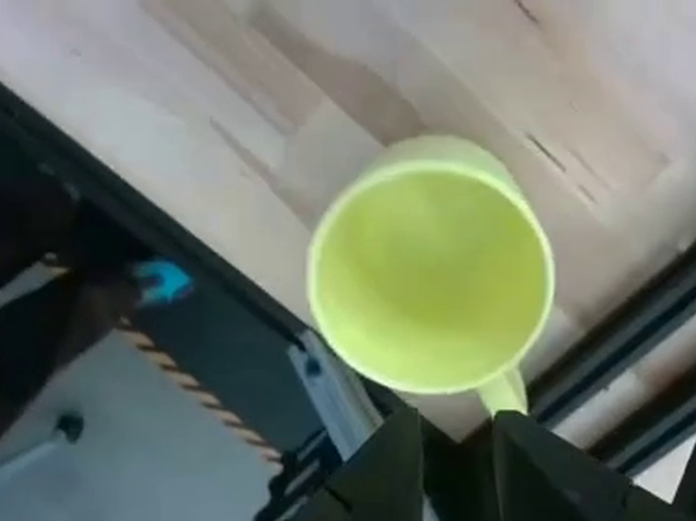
Work out how far the gripper fingertips are from the yellow mug.
1. 51.7 centimeters 2. 11.6 centimeters 3. 31.4 centimeters 4. 19.1 centimeters
Answer:
4
